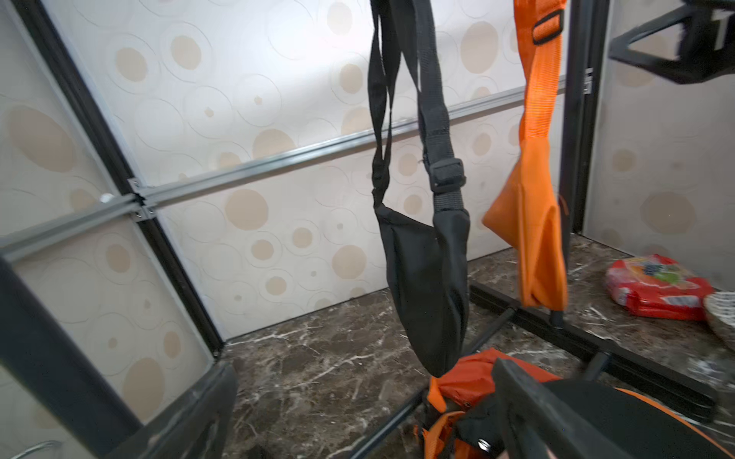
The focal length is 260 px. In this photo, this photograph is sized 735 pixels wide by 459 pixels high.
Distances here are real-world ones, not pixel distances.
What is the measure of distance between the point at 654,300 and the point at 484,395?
15.60 inches

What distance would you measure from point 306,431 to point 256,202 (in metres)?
0.488

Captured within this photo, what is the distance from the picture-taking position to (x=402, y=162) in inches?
28.05

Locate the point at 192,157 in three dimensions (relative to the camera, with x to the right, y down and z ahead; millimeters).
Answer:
(-404, -157, 605)

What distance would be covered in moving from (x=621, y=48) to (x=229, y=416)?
40.9cm

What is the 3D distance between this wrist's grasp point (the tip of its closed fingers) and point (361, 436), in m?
0.441

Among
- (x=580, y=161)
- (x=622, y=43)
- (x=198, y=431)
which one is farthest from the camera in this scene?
(x=580, y=161)

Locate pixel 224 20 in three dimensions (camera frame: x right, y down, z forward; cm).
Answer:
(-29.1, -40.8, 53.3)

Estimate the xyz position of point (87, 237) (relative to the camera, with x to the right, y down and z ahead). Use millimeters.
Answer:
(-512, 15, 473)

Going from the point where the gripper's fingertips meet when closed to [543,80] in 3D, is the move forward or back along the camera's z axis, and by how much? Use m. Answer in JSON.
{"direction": "forward", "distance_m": 0.170}

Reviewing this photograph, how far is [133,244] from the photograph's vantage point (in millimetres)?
578

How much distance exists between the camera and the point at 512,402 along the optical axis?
0.083 meters

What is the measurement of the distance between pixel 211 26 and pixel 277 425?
0.759 metres

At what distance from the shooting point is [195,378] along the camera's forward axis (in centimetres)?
66.1

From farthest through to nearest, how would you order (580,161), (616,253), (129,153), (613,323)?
1. (580,161)
2. (616,253)
3. (129,153)
4. (613,323)

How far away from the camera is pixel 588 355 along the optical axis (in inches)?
18.00

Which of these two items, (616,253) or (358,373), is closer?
(358,373)

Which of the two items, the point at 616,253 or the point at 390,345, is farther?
the point at 616,253

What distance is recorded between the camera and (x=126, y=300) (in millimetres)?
521

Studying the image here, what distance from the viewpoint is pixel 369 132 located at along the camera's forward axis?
63.5cm

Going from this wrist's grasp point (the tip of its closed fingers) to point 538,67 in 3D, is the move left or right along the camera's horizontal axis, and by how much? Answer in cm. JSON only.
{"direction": "right", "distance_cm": 18.0}

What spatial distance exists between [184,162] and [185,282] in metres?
0.291

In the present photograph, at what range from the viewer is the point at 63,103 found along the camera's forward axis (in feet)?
1.635

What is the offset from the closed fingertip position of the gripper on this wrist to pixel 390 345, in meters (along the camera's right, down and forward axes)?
(0.059, 0.200, 0.494)

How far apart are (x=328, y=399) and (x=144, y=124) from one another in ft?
2.219

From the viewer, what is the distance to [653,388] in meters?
0.392

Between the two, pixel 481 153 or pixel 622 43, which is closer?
pixel 622 43
